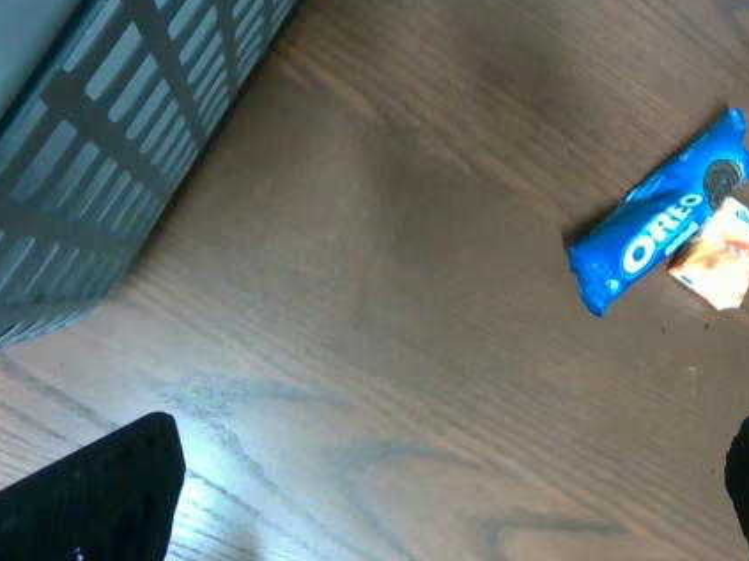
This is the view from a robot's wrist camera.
How far is the blue packet from where the fingertips are (cm)? Answer: Around 35.6 centimetres, I'd say.
